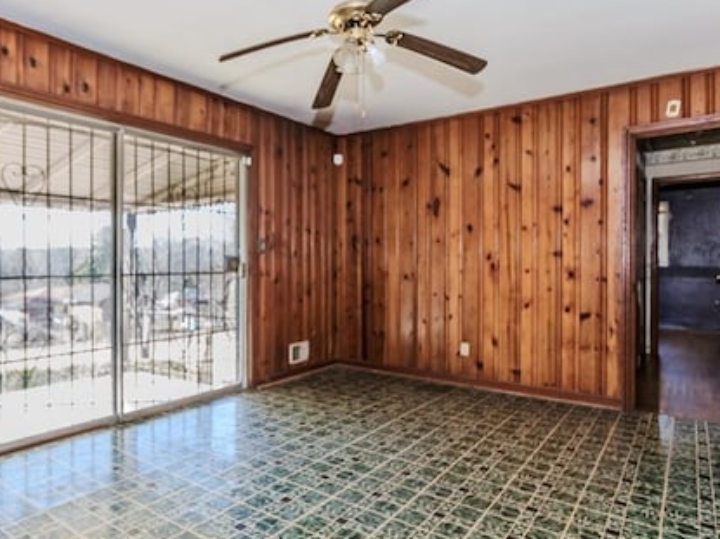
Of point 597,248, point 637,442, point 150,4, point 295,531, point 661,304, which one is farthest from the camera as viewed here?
point 661,304

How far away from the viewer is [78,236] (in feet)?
11.4

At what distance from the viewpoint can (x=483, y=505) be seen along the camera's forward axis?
2609 mm

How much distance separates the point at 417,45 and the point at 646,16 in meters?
1.67

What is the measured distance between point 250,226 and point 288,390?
159cm

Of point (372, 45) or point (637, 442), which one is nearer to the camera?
point (372, 45)

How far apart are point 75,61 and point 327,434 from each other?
3.06 m

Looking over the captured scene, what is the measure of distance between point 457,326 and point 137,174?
3.29 meters

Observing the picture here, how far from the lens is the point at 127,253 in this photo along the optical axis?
146 inches

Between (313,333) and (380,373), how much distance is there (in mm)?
846

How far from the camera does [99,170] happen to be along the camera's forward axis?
3579 millimetres

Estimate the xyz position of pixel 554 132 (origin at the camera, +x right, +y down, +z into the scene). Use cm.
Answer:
(166, -119, 487)

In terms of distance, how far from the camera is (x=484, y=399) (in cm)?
470

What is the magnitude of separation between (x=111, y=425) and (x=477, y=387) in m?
3.30

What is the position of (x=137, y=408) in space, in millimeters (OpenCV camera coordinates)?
(-1715, 1070, 3773)

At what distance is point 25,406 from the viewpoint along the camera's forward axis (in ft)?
10.7

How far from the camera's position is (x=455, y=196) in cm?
533

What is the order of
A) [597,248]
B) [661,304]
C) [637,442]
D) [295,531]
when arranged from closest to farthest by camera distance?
[295,531], [637,442], [597,248], [661,304]

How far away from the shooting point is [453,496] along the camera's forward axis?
8.81 feet

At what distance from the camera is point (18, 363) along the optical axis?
3.22m

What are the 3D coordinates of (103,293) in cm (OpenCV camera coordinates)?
(-188, 18, 359)

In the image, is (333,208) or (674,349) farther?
(674,349)

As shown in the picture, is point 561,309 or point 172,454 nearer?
point 172,454
